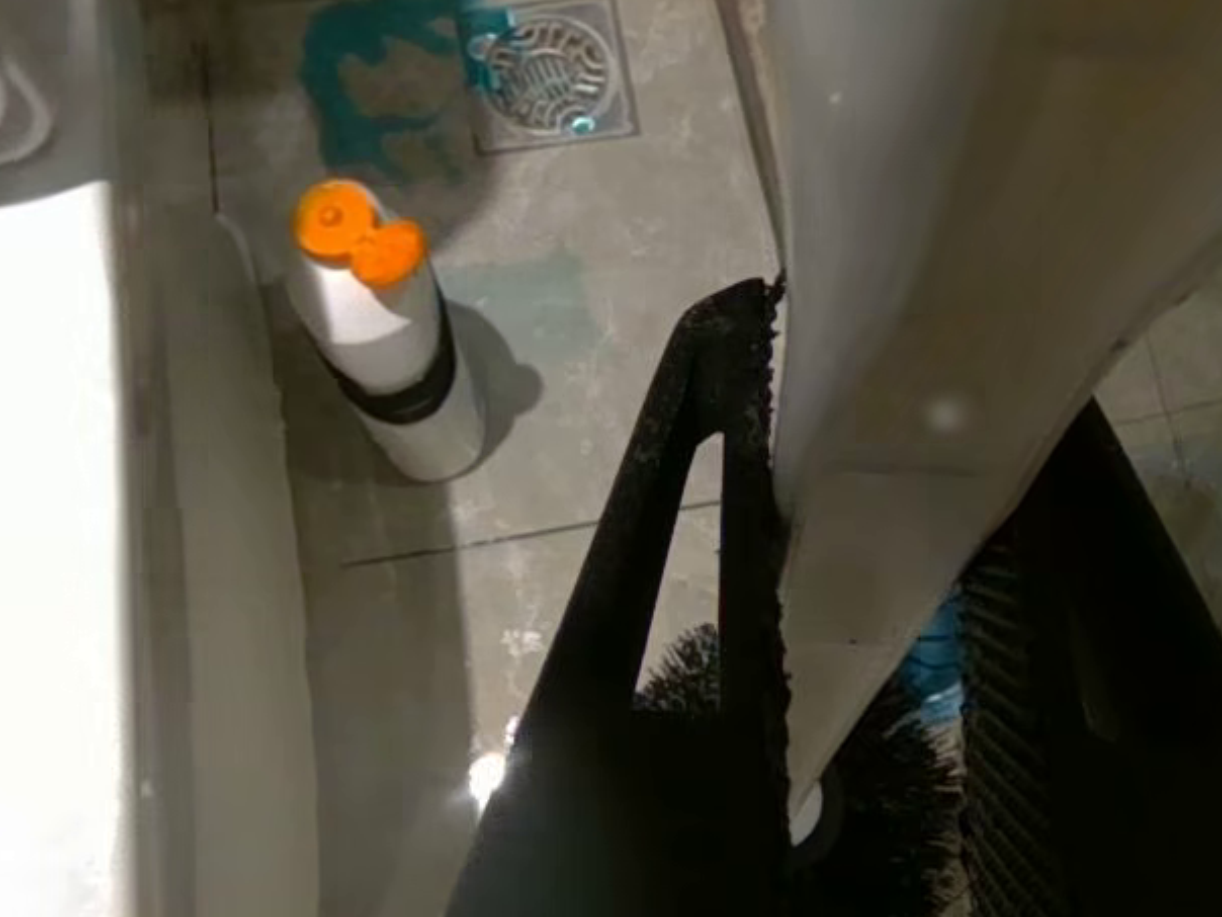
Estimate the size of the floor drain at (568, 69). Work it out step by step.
Actual size ≈ 9.3 cm
Edge pixels: (477, 81), (624, 63)
Size in pixels = sqrt((624 - 477)^2 + (81 - 63)^2) = 148 px
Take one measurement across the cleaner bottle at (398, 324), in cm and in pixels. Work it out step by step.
Actual size ≈ 5.7 cm
Edge pixels: (320, 353), (446, 308)
Size in pixels = sqrt((446 - 320)^2 + (353 - 308)^2) = 134 px
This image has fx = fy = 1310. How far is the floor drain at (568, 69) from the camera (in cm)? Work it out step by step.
Distance from the camera = focal length * actual size / size in pixels = 1310 * 9.3 / 148 = 82.3 cm
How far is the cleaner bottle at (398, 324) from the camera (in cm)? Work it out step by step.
Distance from the camera = focal length * actual size / size in pixels = 1310 * 5.7 / 134 = 55.7 cm
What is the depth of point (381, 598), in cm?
72.0
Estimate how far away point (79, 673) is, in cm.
31.5
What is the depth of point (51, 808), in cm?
30.7
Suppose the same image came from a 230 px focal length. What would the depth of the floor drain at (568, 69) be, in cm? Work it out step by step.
Distance from the camera = focal length * actual size / size in pixels = 230 * 9.3 / 148 = 14.5 cm
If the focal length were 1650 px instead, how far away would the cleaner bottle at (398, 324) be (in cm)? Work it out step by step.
Distance from the camera = focal length * actual size / size in pixels = 1650 * 5.7 / 134 = 70.2 cm
